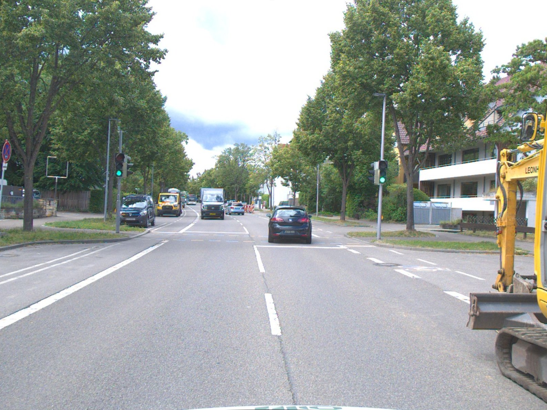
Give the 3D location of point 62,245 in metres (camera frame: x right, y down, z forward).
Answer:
(-6.94, 1.27, 18.15)

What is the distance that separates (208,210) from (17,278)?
37064 mm

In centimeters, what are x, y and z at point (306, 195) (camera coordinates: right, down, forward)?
(448, -129, 7605)

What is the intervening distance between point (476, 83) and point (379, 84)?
4600 millimetres

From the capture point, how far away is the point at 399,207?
42177 mm

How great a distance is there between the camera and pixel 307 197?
248 feet

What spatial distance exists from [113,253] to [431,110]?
16.0 meters

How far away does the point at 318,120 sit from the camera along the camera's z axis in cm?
4258

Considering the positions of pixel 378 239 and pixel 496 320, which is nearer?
pixel 496 320

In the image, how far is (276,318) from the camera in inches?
294

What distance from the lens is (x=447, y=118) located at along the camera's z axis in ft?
89.7

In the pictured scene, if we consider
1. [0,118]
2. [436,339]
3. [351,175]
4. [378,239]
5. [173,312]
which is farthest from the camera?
[351,175]

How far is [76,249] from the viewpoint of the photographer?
55.9 ft

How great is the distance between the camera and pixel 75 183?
4942cm

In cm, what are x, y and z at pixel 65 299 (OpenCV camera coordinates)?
(-322, 139, 853)

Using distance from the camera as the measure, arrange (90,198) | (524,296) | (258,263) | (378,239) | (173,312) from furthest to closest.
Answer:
(90,198)
(378,239)
(258,263)
(173,312)
(524,296)

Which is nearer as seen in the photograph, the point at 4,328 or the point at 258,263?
the point at 4,328

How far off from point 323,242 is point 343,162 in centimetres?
2164

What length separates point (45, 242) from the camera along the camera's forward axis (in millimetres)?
18217

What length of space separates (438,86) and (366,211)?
2626 cm

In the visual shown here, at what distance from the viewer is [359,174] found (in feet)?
167

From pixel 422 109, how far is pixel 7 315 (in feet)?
70.2

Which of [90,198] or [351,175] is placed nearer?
[351,175]
